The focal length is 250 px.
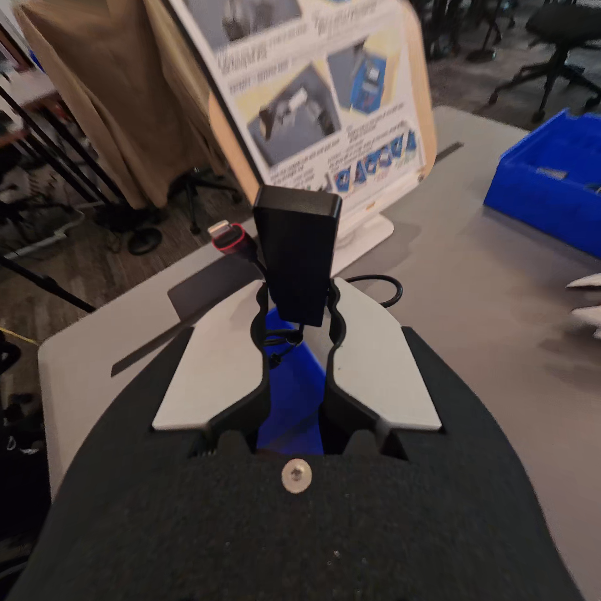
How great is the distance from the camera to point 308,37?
29.8cm

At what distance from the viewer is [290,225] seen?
3.97 inches

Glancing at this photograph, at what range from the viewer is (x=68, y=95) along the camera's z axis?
3.244 feet

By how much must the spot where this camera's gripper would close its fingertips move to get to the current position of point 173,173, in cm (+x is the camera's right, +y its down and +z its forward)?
(-72.6, -71.6, 130.2)

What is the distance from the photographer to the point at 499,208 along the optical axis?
0.517 m

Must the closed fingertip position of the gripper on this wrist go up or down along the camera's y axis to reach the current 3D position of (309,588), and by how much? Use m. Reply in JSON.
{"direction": "down", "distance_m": 0.052}

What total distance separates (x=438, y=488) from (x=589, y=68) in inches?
142.03

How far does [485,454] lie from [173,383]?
0.260 ft

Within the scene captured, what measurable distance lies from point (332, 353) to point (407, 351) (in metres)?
0.025

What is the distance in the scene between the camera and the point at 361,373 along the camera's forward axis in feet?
0.245

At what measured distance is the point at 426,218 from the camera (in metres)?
0.544

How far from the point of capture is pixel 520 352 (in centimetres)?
37.9

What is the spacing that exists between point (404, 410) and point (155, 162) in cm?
168.6

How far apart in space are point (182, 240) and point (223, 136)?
1.582 meters

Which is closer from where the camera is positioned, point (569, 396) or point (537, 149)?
point (569, 396)

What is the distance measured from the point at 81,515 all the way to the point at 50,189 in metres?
3.288

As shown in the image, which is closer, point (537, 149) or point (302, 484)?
point (302, 484)

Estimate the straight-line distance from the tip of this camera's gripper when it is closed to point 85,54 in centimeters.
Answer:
145.9

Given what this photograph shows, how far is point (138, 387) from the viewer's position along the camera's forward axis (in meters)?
0.071

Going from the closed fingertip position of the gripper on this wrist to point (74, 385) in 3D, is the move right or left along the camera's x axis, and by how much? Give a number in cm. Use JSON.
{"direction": "left", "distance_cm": 41.1}

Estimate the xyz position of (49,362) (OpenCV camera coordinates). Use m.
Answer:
(-0.493, 0.122, 0.495)

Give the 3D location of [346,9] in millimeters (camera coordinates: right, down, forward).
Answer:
(56, -356, 308)

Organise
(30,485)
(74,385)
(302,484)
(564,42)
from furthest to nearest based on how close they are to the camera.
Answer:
(564,42), (30,485), (74,385), (302,484)

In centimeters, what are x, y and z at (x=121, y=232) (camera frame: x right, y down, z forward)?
(-128.5, -49.2, 181.4)

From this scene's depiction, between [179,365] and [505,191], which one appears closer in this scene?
[179,365]

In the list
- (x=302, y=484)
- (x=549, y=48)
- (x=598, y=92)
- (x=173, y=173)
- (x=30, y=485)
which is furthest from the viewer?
(x=549, y=48)

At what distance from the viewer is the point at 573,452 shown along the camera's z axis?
312mm
